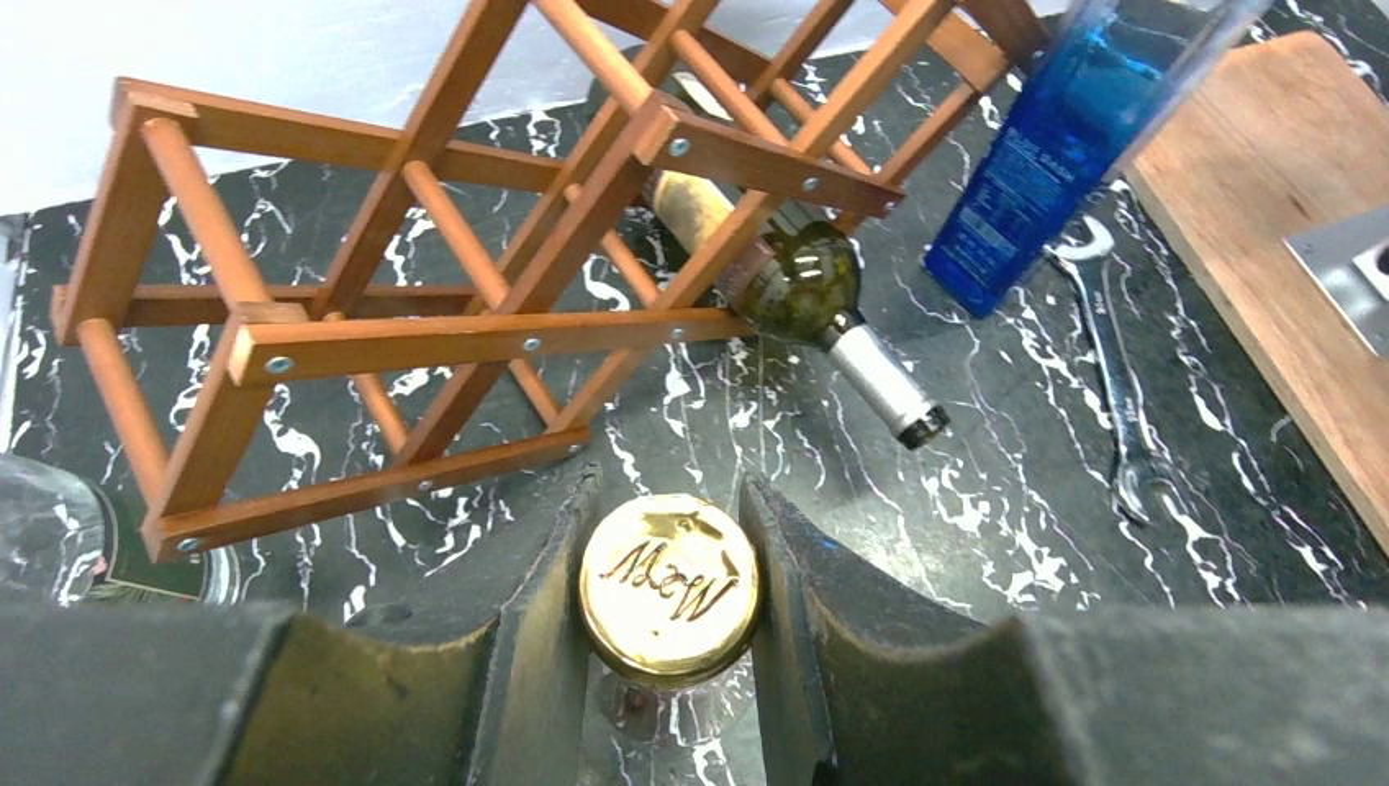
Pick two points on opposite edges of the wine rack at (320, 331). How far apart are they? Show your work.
True span ≈ 45.5 cm
Edges: (59, 341), (969, 108)
Span in pixels = sqrt((969 - 59)^2 + (341 - 108)^2) = 939 px
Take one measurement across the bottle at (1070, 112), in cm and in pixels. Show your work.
True span ≈ 6.0 cm
Edges: (1031, 77), (1124, 160)
Span in pixels = sqrt((1124 - 1031)^2 + (160 - 77)^2) = 125 px
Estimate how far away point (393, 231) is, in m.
0.359
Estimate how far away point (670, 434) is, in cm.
45.2
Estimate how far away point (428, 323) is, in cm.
25.7
